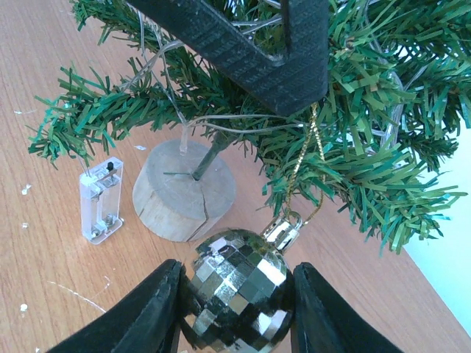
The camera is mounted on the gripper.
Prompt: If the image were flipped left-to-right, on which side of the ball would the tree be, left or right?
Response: left

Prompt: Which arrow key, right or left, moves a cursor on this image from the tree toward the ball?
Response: left

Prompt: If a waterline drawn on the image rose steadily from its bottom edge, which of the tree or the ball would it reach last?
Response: the tree

